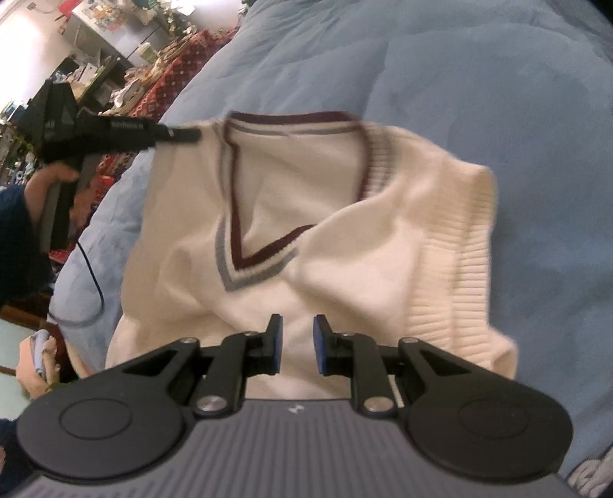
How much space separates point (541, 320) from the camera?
14.8 cm

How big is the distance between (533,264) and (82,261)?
2.467 feet

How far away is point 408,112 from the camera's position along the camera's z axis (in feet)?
0.948

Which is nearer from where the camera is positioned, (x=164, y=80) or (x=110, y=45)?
(x=164, y=80)

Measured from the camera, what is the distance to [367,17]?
447 mm

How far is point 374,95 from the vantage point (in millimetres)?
332

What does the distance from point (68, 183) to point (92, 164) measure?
0.033m

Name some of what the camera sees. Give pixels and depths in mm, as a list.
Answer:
- red patterned cloth [169, 77]: 1041 mm

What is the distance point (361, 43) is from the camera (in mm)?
405

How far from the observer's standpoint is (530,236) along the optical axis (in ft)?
0.566

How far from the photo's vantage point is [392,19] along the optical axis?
396mm

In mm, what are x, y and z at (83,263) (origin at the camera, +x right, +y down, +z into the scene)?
(-475, 21, 495)

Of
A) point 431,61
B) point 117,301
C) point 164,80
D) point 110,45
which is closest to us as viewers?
point 431,61

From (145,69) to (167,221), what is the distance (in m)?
1.424

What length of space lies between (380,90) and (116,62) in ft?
8.435

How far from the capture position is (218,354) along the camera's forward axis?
8.0 cm

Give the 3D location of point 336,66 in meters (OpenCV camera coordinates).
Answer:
(0.060, -0.316, 0.406)

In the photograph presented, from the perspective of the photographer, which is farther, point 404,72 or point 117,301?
point 117,301
